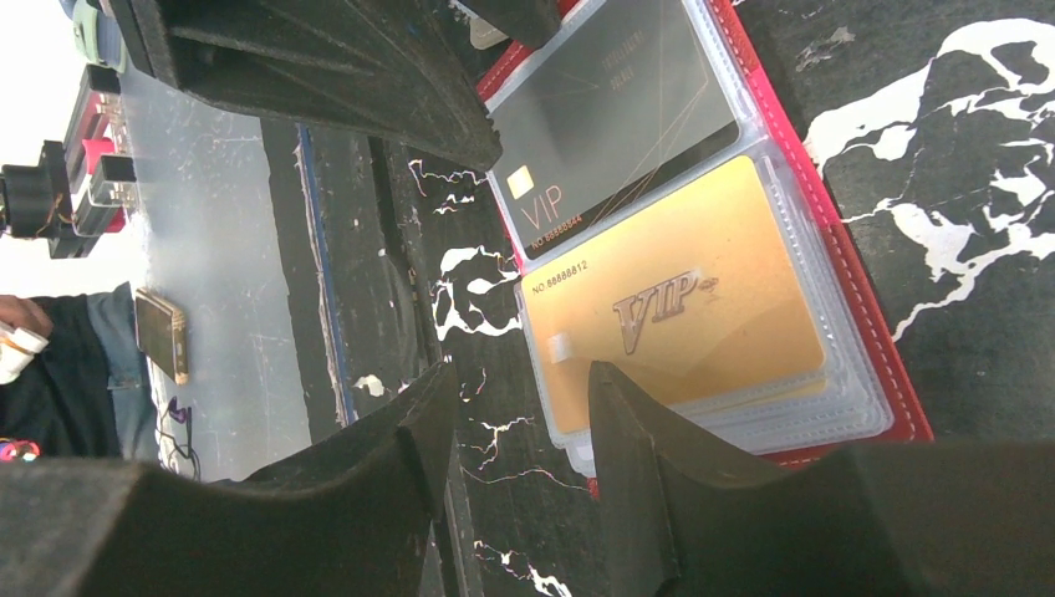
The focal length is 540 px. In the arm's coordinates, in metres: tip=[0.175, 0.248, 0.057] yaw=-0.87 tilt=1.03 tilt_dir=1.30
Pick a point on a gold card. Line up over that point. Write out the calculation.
Gold card: at (672, 299)
Spot straight below the gripper: (578, 359)
Offset right in the picture ≈ 0.032 m
Offset up in the picture ≈ 0.020 m
Picture right, in the arm's axes = (cos(yaw), sin(yaw)) = (cos(-0.87), sin(-0.87)) = (0.645, -0.764)
Picture up, in the arm's axes = (-sin(yaw), cos(yaw)) = (0.764, 0.645)
Move = offset right × picture right + offset up × picture up = 0.032 × (0.645, -0.764) + 0.020 × (0.764, 0.645) = (0.036, -0.012) m
New position = tip + move = (0.175, 0.248) + (0.036, -0.012) = (0.211, 0.236) m
Distance to move = √(0.036² + (-0.012)²) = 0.038 m
Already lined up (within 0.02 m)? 0.038 ≥ 0.02, so no
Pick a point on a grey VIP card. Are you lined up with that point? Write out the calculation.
Grey VIP card: at (613, 118)
Spot straight below the gripper: (578, 359)
Offset right in the picture ≈ 0.011 m
Offset up in the picture ≈ 0.072 m
Picture right, in the arm's axes = (cos(yaw), sin(yaw)) = (cos(-0.87), sin(-0.87)) = (0.645, -0.764)
Picture up, in the arm's axes = (-sin(yaw), cos(yaw)) = (0.764, 0.645)
Move = offset right × picture right + offset up × picture up = 0.011 × (0.645, -0.764) + 0.072 × (0.764, 0.645) = (0.062, 0.038) m
New position = tip + move = (0.175, 0.248) + (0.062, 0.038) = (0.237, 0.286) m
Distance to move = √(0.062² + 0.038²) = 0.073 m
Lined up (within 0.02 m)? 0.073 ≥ 0.02, so no
